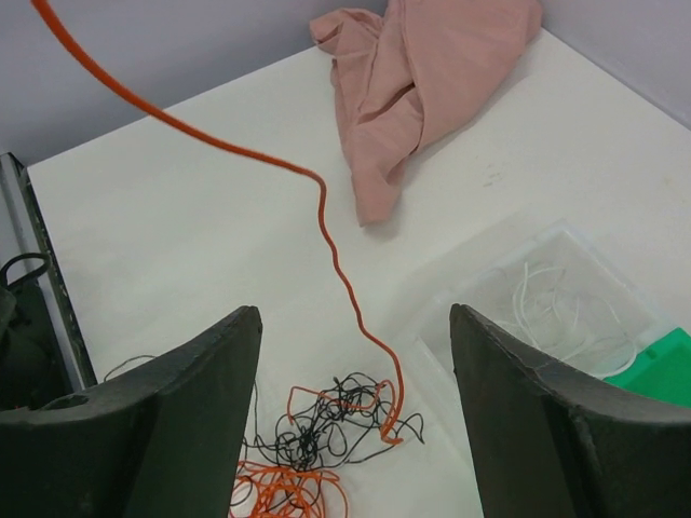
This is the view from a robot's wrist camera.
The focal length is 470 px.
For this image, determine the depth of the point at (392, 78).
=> approx. 56.1 centimeters
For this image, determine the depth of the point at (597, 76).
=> approx. 60.3 centimeters
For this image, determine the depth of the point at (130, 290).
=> approx. 47.9 centimeters
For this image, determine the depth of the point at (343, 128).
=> approx. 56.9 centimeters
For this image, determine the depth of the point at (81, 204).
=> approx. 54.3 centimeters
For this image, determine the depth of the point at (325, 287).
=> approx. 46.6 centimeters
